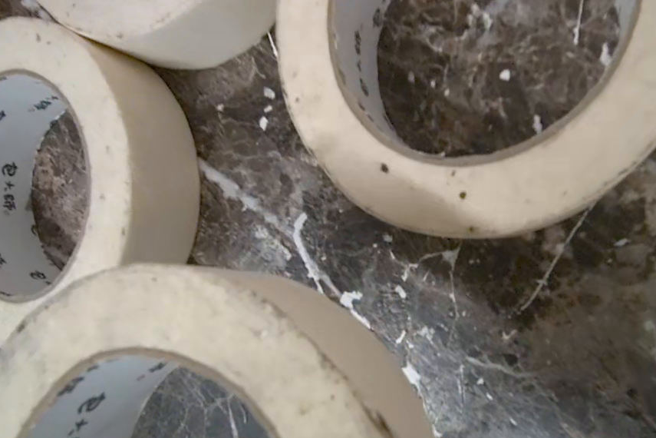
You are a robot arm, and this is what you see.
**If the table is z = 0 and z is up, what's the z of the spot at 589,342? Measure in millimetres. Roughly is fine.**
0 mm

